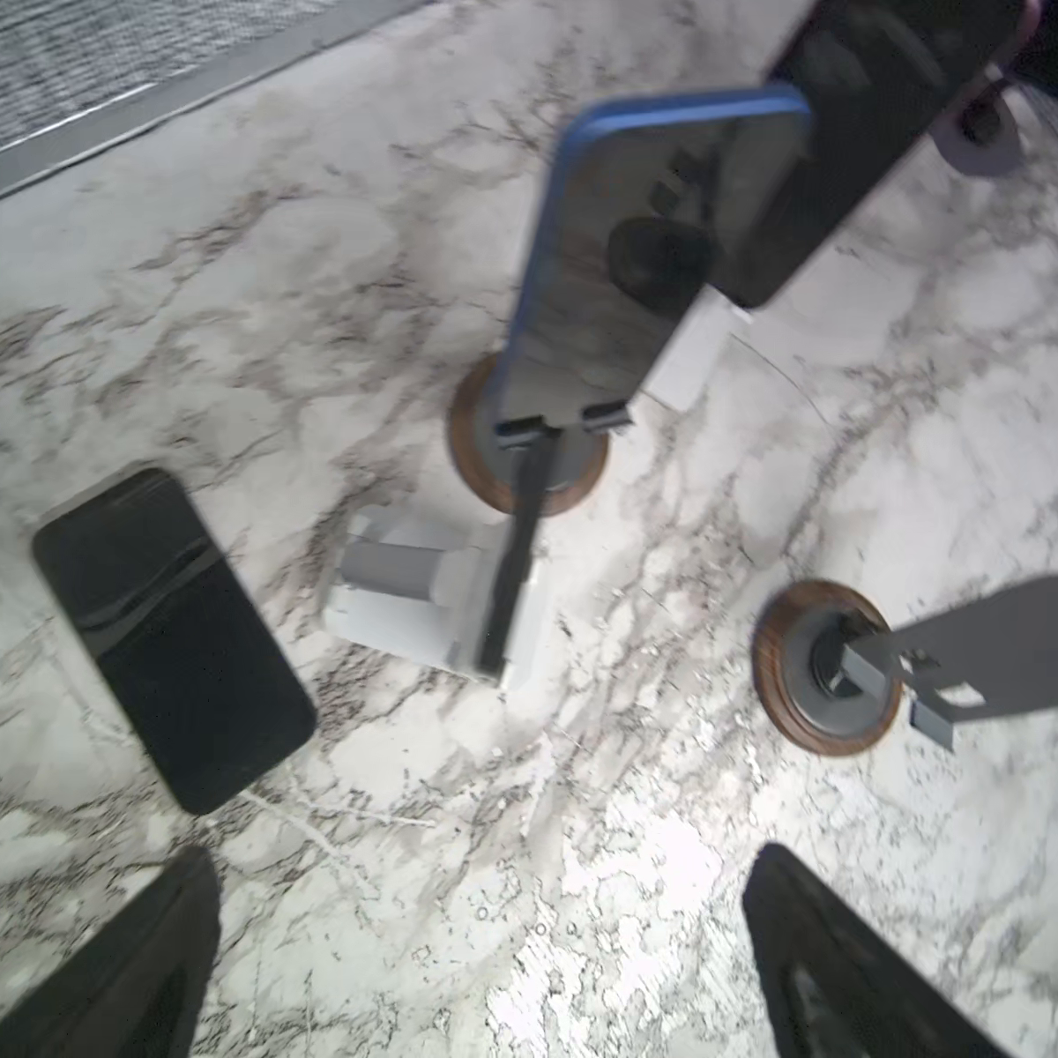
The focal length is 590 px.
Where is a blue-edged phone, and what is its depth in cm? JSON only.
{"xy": [668, 170], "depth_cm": 15.6}
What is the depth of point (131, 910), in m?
0.076
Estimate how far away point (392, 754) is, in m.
0.294
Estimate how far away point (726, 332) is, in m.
0.371
